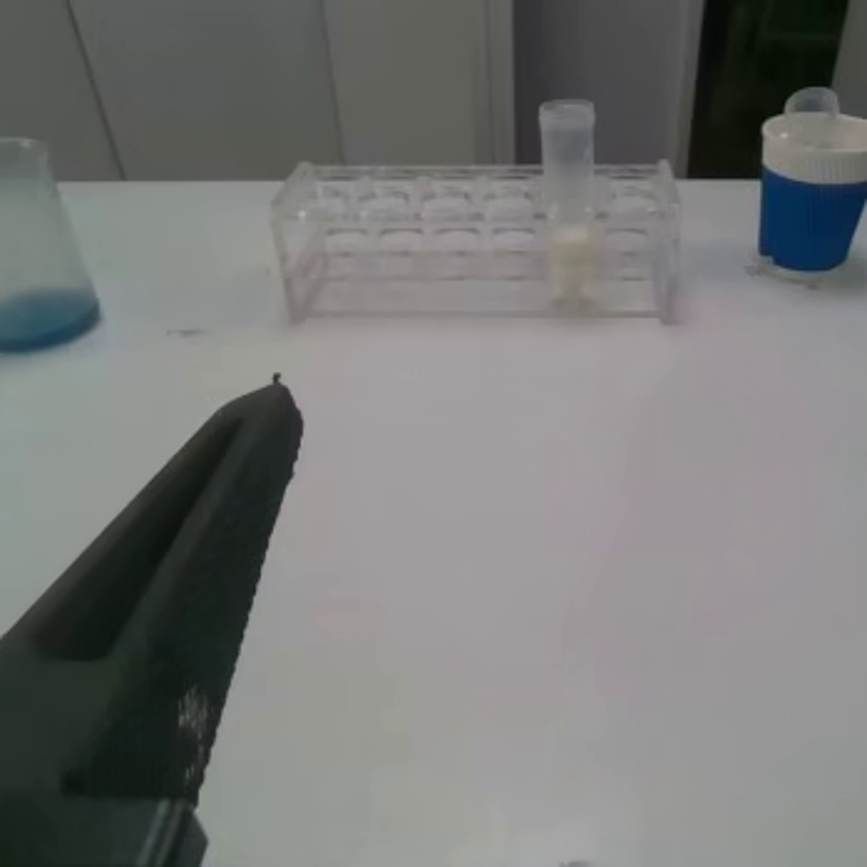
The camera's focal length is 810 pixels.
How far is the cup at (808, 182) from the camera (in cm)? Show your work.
Real span ≈ 6.7 cm
Opposite edges: (764, 166), (865, 203)
Span in the image = sqrt((865 - 764)^2 + (203 - 166)^2) = 108 px
Depth = focal length * real span / span in the image = 810 * 6.7 / 108 = 50.2 cm
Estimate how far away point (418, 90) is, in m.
1.171
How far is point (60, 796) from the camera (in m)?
0.064
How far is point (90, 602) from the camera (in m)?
0.083
